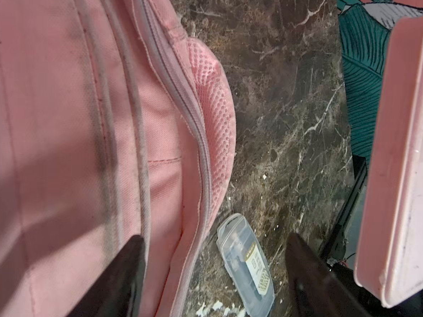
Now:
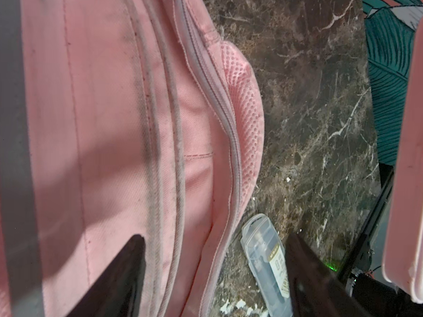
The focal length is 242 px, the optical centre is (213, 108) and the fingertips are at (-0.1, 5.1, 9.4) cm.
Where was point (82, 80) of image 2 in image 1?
[17, 84]
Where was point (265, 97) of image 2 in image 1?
[240, 95]
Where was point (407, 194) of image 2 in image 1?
[379, 203]
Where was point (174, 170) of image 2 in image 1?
[137, 179]
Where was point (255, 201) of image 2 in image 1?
[231, 201]
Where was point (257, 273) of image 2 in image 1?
[233, 274]
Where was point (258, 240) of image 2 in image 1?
[234, 240]
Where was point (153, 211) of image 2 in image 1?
[110, 226]
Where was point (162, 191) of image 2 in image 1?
[122, 203]
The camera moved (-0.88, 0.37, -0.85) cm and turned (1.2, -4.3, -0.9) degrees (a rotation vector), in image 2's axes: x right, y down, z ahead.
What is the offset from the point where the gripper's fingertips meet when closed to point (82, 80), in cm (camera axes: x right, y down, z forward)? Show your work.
Same point in image 1: (17, 84)
Lens distortion: small
With the camera's turn undone = (17, 84) rotated by (-1.2, 4.3, 0.9) degrees = (46, 88)
Shift in x = 46 - 82 = -36 px
Pixels from centre = 46 - 213 = -167 px
Depth = (focal length * move right - pixels from centre * move ahead) / shift = (242 * (-0.88) - (-167) * (-0.85)) / (-36) = (-212.96 - 141.95) / (-36) = -354.91 / (-36) = 9.9 cm
Right of the camera = (x - centre x) * depth / focal length = (82 - 213) * 9.9 / 242 = -5.4 cm
Down from the camera = (y - centre y) * depth / focal length = (80 - 108) * 9.9 / 242 = -1.1 cm
From the fingertips = (right, down, depth) - fingertips = (-5.4, -1.1, 9.9) - (-0.1, 5.1, 9.4) = (-5.3, -6.2, 0.5) cm
Between the fingers? no
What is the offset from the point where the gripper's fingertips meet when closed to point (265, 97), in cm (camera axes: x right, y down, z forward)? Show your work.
Same point in image 1: (240, 95)
Lens distortion: small
With the camera's turn undone = (240, 95) rotated by (-1.2, 4.3, 0.9) degrees = (259, 101)
Shift in x = 259 - 265 = -6 px, too small to triangulate
Depth by eye: about 27.5 cm
Right of the camera = (x - centre x) * depth / focal length = (265 - 213) * 27.5 / 242 = 5.9 cm
Down from the camera = (y - centre y) * depth / focal length = (97 - 108) * 27.5 / 242 = -1.2 cm
From the fingertips = (right, down, depth) - fingertips = (5.9, -1.2, 27.5) - (-0.1, 5.1, 9.4) = (6.0, -6.3, 18.1) cm
Between the fingers? no
